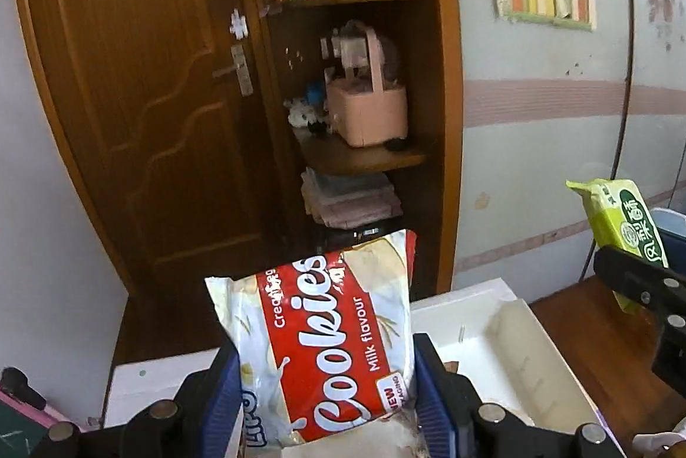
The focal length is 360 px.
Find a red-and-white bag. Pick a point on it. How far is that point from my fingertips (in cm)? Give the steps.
Where the fingertips would meet: pixel (321, 345), depth: about 13.1 cm
Red-and-white bag: pixel (319, 330), depth: about 10.3 cm
Ahead = object depth - fingertip depth = 10.3 - 13.1 = -2.8 cm
Right of the fingertips: about -0.1 cm
Down from the fingertips: about -1.2 cm
Total distance = sqrt(ahead^2 + right^2 + down^2) = sqrt((-2.8)^2 + (-0.1)^2 + (-1.2)^2) = 3.0 cm
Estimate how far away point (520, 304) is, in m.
0.399
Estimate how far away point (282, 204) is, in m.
1.521
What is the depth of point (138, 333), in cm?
145.2
